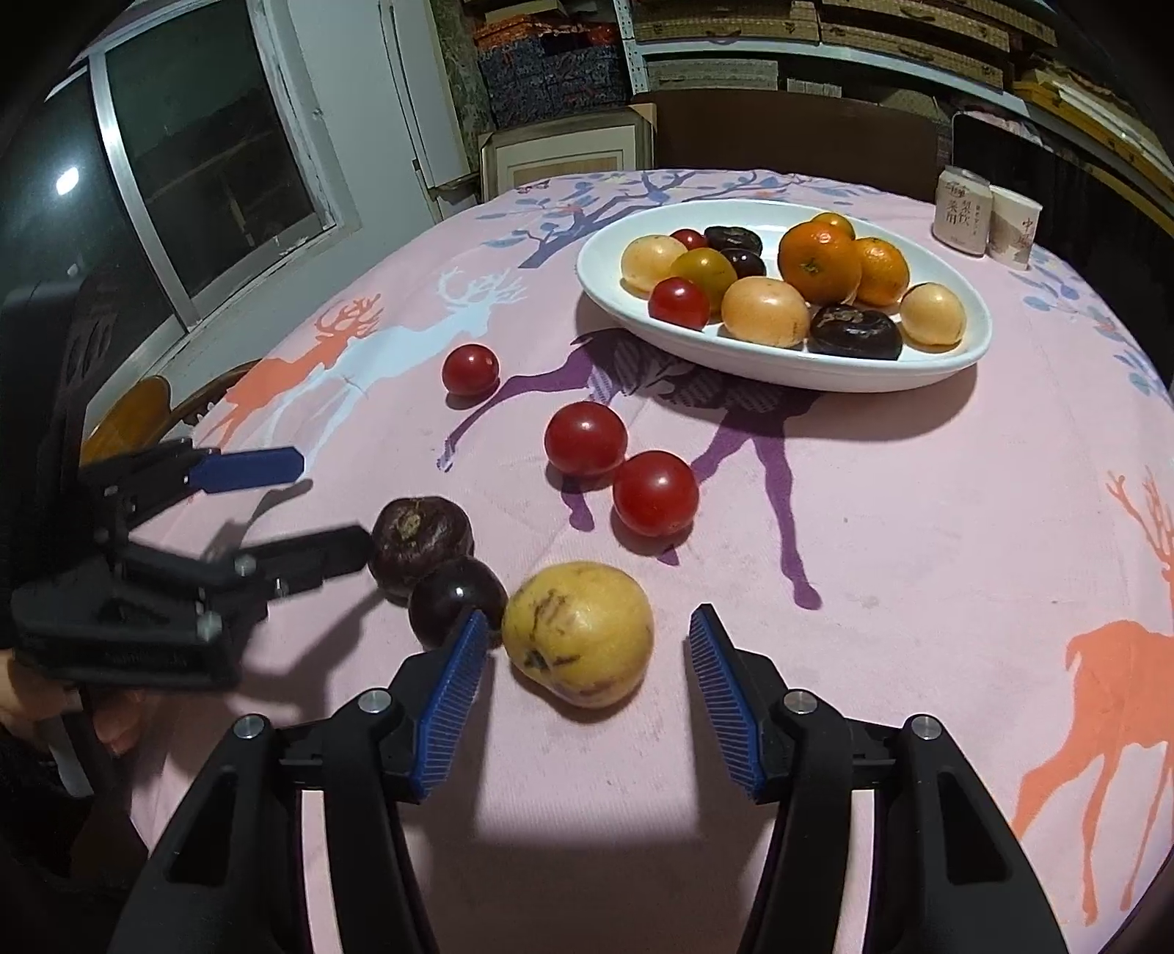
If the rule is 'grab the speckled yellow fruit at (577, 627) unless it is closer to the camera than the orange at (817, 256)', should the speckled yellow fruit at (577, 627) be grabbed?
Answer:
no
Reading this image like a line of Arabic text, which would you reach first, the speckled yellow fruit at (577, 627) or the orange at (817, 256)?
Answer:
the orange
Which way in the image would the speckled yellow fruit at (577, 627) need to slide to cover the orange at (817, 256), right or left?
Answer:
right
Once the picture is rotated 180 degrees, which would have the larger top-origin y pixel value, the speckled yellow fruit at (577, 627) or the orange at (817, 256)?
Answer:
the orange
